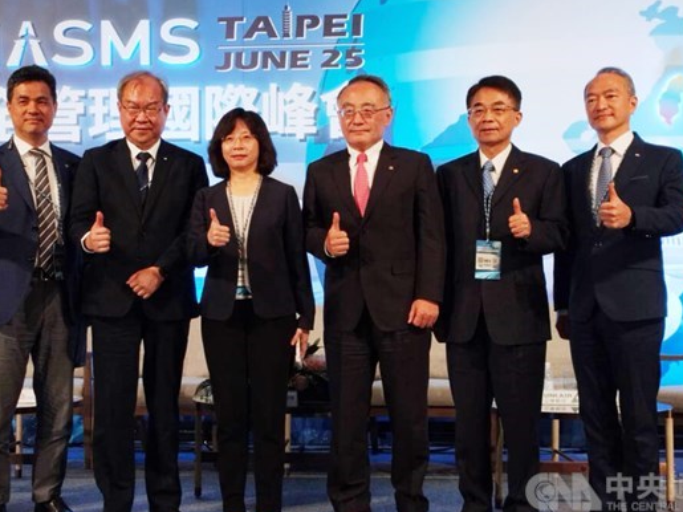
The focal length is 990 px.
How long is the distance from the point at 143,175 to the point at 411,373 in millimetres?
1190

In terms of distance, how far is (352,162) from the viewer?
3.56 m

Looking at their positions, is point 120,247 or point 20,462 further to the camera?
point 20,462

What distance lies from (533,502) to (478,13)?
11.3 ft

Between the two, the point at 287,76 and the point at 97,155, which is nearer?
the point at 97,155

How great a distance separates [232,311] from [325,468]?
1681mm

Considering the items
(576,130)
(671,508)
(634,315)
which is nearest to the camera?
(634,315)

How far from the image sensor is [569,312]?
3584mm

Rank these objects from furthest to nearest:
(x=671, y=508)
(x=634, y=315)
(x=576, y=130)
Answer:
(x=576, y=130)
(x=671, y=508)
(x=634, y=315)

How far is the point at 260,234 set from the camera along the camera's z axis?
345cm

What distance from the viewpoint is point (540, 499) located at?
162 inches

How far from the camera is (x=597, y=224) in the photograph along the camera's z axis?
3457 mm

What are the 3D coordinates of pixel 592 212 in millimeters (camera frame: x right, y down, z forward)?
(870, -149, 3482)

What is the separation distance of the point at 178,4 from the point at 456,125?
1.87 metres

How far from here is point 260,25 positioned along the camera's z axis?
19.9ft

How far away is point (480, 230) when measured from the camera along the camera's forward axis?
3505mm

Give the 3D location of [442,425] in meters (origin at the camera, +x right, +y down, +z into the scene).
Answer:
(0.61, 1.02, 6.01)

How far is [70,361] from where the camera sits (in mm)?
3628

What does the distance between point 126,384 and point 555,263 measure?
163 centimetres

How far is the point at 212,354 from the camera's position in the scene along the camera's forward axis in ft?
11.4

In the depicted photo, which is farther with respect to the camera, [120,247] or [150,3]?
[150,3]

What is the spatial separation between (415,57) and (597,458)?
3194 mm

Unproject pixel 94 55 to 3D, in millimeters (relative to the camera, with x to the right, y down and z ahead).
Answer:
(-1531, -1248, 6086)
